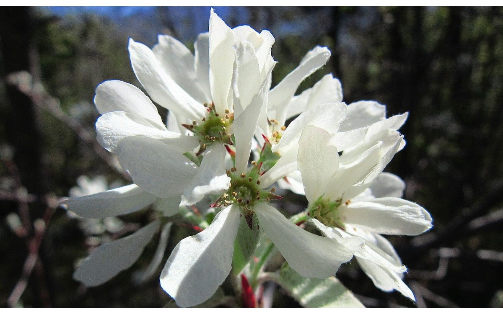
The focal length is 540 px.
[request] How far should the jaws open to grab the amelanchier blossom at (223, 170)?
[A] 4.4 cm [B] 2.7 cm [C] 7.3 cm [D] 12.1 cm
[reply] A
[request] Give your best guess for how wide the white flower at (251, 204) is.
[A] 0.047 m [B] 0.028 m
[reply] B
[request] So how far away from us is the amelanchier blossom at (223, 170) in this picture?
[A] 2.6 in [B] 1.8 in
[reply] A
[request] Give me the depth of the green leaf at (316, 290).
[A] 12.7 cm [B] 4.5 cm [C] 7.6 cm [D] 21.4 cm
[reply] C
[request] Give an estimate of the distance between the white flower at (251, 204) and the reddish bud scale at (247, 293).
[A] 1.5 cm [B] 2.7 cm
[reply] A
